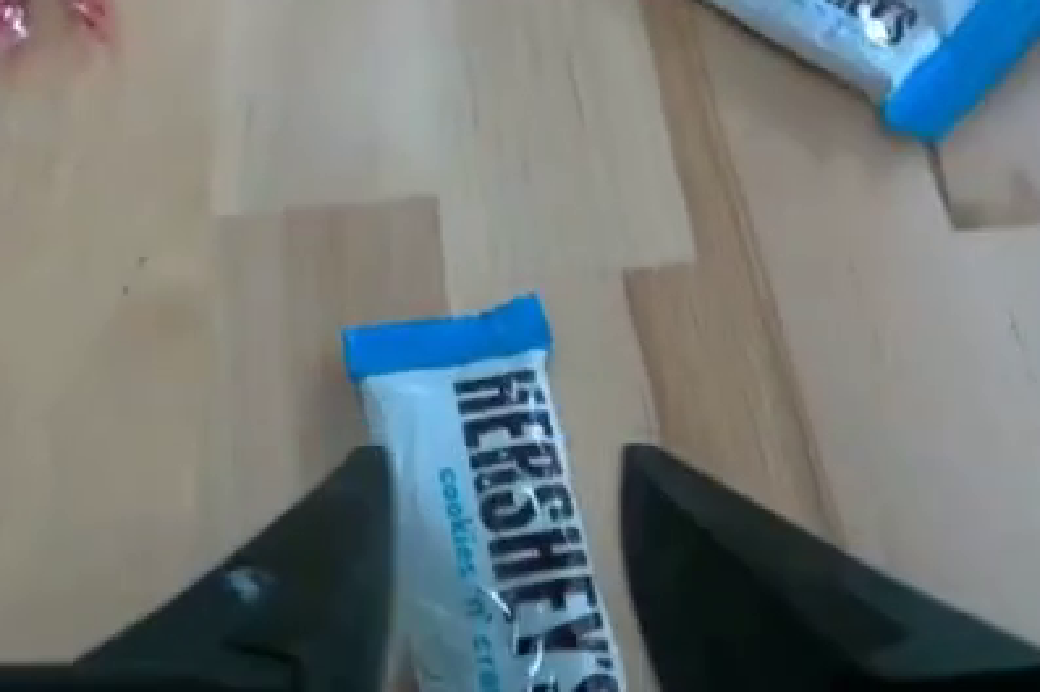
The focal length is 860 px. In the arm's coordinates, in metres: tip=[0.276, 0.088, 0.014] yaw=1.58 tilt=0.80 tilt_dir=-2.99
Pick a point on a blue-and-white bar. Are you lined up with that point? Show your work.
Blue-and-white bar: pixel (504, 564)
Where the gripper would land, going straight down: (535, 521)
Offset right in the picture ~ -0.005 m
Offset up in the picture ~ -0.006 m
Picture right, in the arm's axes = (cos(yaw), sin(yaw)) = (cos(1.58), sin(1.58)) = (-0.009, 1.000)
Picture up, in the arm's axes = (-sin(yaw), cos(yaw)) = (-1.000, -0.009)
Move = offset right * picture right + offset up * picture up = -0.005 * (-0.009, 1.000) + (-0.006) * (-1.000, -0.009) = (0.006, -0.005) m
New position = tip + move = (0.276, 0.088) + (0.006, -0.005) = (0.282, 0.083) m
Distance to move = sqrt(0.006**2 + (-0.005)**2) = 0.008 m
Lined up (within 0.02 m)? 0.008 < 0.02, so yes
